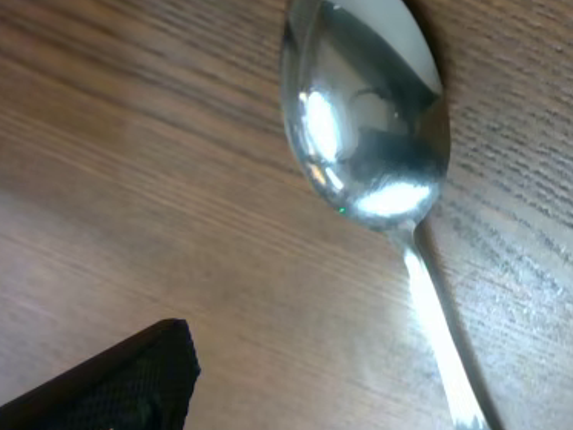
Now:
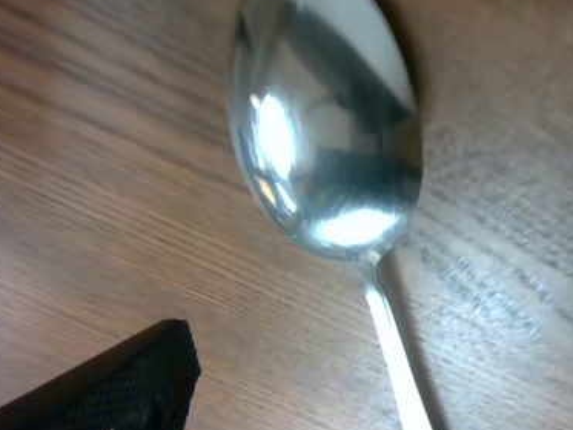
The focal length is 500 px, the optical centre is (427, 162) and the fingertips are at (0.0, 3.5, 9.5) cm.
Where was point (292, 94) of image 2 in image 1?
[335, 85]
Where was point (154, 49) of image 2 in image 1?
[215, 54]
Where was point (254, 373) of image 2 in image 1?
[307, 343]
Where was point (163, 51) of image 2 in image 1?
[223, 54]
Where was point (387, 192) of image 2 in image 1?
[421, 166]
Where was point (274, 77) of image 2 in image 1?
[318, 71]
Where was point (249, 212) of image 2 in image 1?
[300, 193]
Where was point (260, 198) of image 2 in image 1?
[311, 181]
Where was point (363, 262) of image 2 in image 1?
[402, 231]
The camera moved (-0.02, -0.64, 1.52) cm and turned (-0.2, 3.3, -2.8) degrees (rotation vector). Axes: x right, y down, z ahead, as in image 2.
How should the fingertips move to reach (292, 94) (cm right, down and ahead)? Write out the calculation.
In image 1: (335, 85)
Lens distortion: small
Corrected for the turn = (335, 85) rotated by (0.2, -3.3, 2.8) degrees = (309, 77)
Shift in x = 309 − 292 = 17 px
Pixels from centre = 309 − 427 = -118 px
Depth = (focal length × move right − pixels from centre × move ahead) ÷ shift = (500 × (-0.02) − (-118) × 1.52) ÷ 17 = (-10 − (-179.36)) ÷ 17 = 169.36 ÷ 17 = 10.0 cm
Right of the camera = (x − centre x) × depth ÷ focal length = (292 − 427) × 10.0 ÷ 500 = -2.7 cm
Down from the camera = (y − centre y) × depth ÷ focal length = (94 − 162) × 10.0 ÷ 500 = -1.4 cm
From the fingertips = (right, down, depth) − fingertips = (-2.7, -1.4, 10.0) − (0.0, 3.5, 9.5) = (-2.7, -4.9, 0.5) cm
Between the fingers? no
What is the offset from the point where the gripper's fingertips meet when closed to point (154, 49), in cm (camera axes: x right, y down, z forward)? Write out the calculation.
In image 1: (215, 54)
Lens distortion: small
Corrected for the turn = (215, 54) rotated by (0.2, -3.3, 2.8) degrees = (186, 38)
Shift in x = 186 − 154 = 32 px
Pixels from centre = 186 − 427 = -241 px
Depth = (focal length × move right − pixels from centre × move ahead) ÷ shift = (500 × (-0.02) − (-241) × 1.52) ÷ 32 = (-10 − (-366.32)) ÷ 32 = 356.32 ÷ 32 = 11.1 cm
Right of the camera = (x − centre x) × depth ÷ focal length = (154 − 427) × 11.1 ÷ 500 = -6.1 cm
Down from the camera = (y − centre y) × depth ÷ focal length = (49 − 162) × 11.1 ÷ 500 = -2.5 cm
From the fingertips = (right, down, depth) − fingertips = (-6.1, -2.5, 11.1) − (0.0, 3.5, 9.5) = (-6.1, -6.0, 1.6) cm
Between the fingers? no
